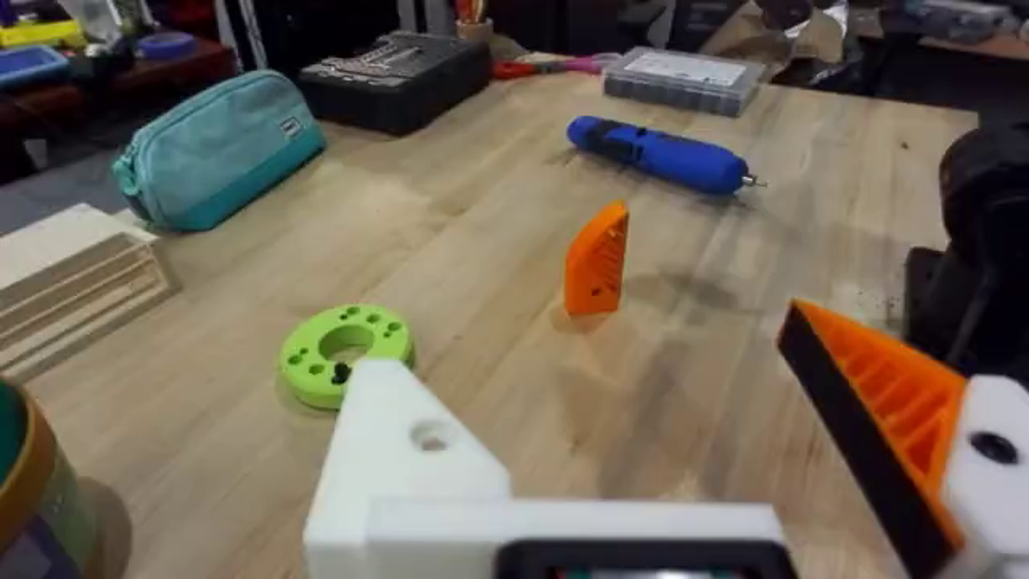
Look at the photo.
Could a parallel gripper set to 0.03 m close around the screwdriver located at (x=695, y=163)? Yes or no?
no
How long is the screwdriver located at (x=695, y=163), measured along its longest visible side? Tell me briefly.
The longest side of the screwdriver located at (x=695, y=163) is approximately 0.215 m.
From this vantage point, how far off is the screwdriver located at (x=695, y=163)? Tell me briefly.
The range from the camera to the screwdriver located at (x=695, y=163) is 0.579 m.
